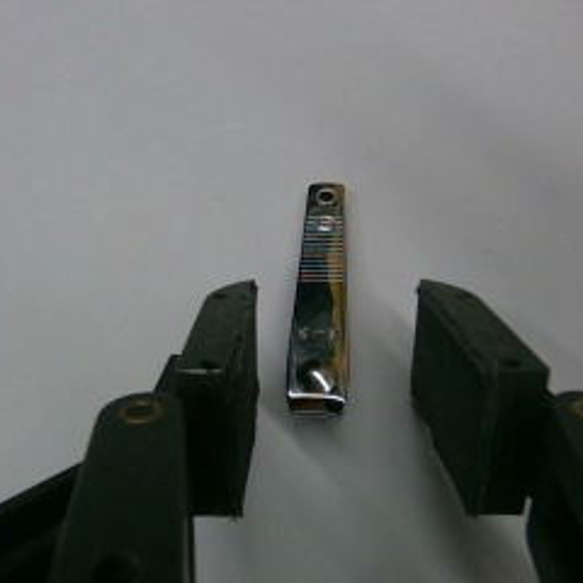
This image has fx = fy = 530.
The chrome nail clipper at 321,302 width?

1.1 cm

